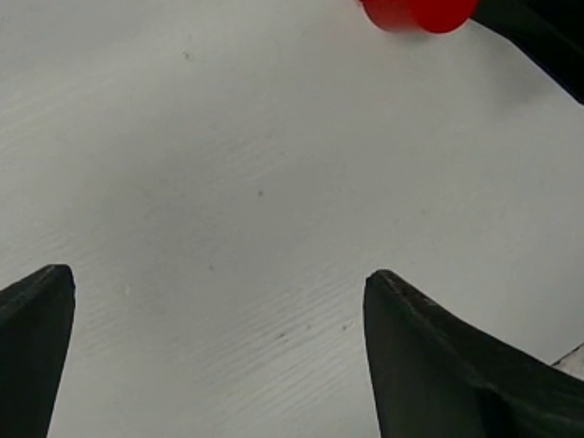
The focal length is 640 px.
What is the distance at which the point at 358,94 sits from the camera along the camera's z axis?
294mm

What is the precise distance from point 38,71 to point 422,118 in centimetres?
17.8

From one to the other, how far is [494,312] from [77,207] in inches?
9.56

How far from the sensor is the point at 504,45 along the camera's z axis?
1.067 ft

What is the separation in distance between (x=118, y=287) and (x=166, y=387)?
0.055m

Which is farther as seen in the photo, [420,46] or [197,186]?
[420,46]

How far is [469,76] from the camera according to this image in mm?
321

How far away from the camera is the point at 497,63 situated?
327mm

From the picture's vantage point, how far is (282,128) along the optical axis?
0.281 m

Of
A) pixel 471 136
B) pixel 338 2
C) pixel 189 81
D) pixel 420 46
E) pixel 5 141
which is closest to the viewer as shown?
pixel 5 141

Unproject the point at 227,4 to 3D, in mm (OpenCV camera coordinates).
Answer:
(-26, -86, 254)

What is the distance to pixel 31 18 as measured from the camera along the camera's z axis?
0.727ft

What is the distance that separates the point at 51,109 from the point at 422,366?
0.183m

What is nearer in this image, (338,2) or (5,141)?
(5,141)

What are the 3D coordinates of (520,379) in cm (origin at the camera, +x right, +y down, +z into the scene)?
(3.0, 2.1, 8.6)

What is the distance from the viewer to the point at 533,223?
37.0 cm

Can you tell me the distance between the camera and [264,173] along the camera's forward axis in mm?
282

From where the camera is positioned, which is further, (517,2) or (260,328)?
(260,328)

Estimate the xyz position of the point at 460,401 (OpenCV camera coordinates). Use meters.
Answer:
(0.022, 0.024, 0.085)

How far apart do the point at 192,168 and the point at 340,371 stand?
137 millimetres

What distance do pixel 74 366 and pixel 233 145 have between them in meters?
0.115

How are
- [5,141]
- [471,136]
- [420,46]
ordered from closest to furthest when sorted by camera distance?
[5,141] < [420,46] < [471,136]

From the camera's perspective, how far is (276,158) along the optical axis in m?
0.283
